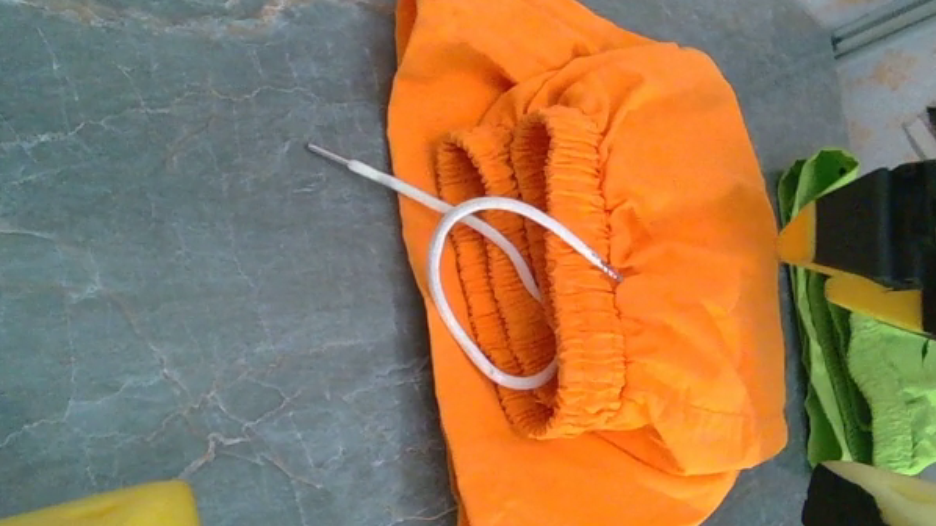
(1) Which side edge, right or left, would the fabric at pixel (683, 320) leave the frame through if it took the shortest horizontal path out?
Solution: right
(2) If a pan meant to centre the fabric at pixel (683, 320) went the wrong way, which edge of the view would the fabric at pixel (683, 320) drift toward, right or left?
Solution: right
